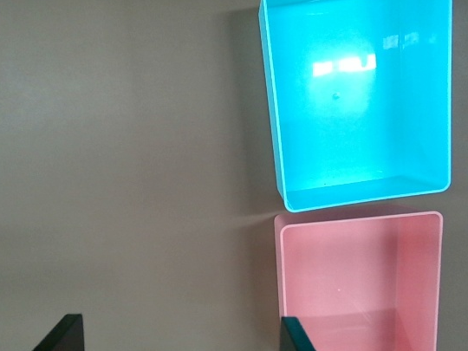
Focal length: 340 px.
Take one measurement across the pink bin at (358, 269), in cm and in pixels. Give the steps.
Real size ~ 24.5 cm
Edges: (279, 296), (438, 296)
Size in the image = 438 - 279 = 159 px
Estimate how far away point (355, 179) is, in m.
0.578
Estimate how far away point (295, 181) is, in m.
0.581
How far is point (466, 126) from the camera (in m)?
0.558
